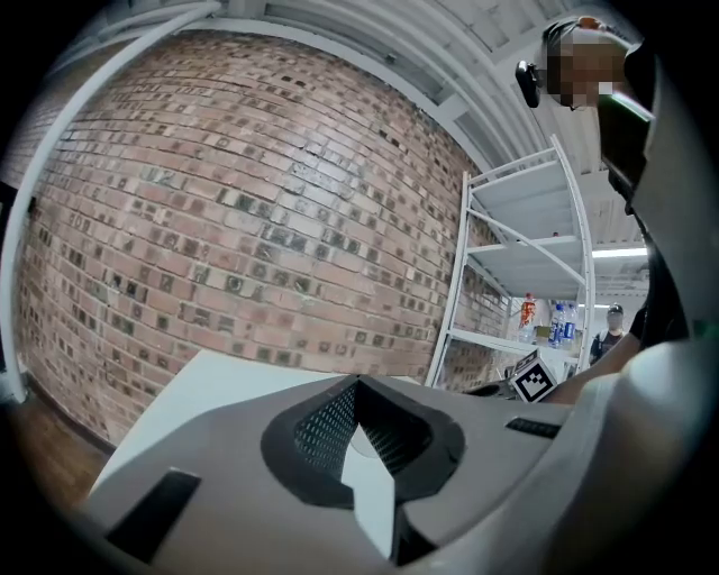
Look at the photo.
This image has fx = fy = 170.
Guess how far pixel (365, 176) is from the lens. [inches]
24.4 in
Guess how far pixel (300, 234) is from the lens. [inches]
20.4 in
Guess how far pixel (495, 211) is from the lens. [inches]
35.6 in
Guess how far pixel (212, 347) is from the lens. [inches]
15.6 in
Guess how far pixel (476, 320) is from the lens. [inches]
39.8 in
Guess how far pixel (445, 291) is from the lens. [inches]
32.7 in
